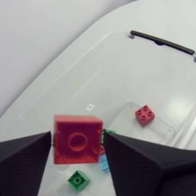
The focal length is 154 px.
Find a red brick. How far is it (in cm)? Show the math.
Pixel: (78, 138)
Edge pixels: (52, 139), (100, 139)
Apparent size = 100 - 52 = 48 px
Real size ≈ 3.2 cm
Depth = focal length × real size / apparent size = 154 × 3.2 / 48 = 10.3 cm
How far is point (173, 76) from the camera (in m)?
0.34
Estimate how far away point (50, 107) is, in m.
0.44
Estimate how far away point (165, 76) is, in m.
0.35
